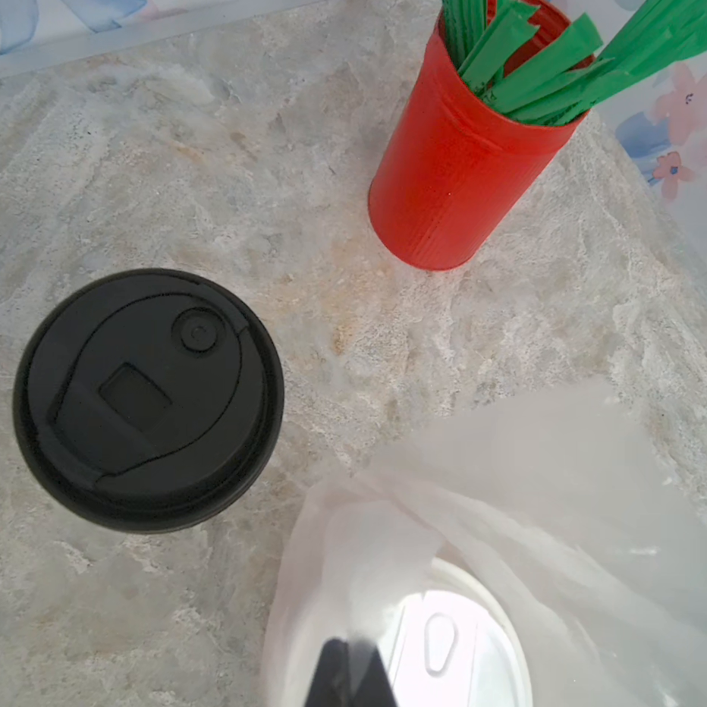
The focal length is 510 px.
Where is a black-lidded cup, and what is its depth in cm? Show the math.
Position in the image: (149, 376)
Edge pixels: (148, 269), (148, 532)
Span in pixels = 532 - 269 = 263 px
Physical span ≈ 8.3 cm
Depth = focal length * physical span / span in pixels = 510 * 8.3 / 263 = 16.1 cm
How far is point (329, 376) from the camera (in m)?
0.372
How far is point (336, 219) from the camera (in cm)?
41.4
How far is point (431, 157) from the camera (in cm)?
33.1
